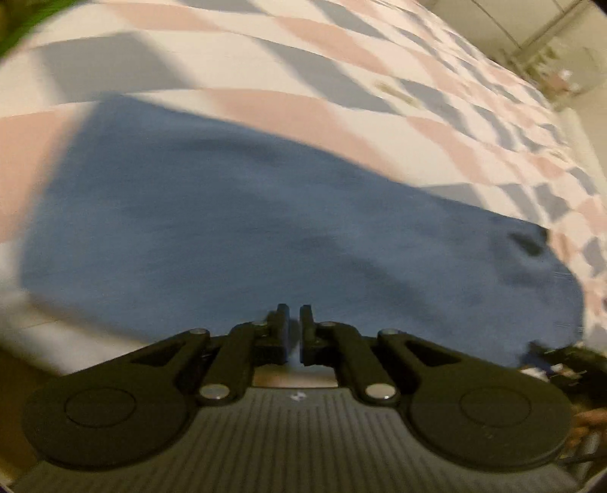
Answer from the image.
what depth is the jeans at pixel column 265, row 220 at 182 mm.
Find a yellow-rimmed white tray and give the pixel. I can't tell, because I don't see any yellow-rimmed white tray.
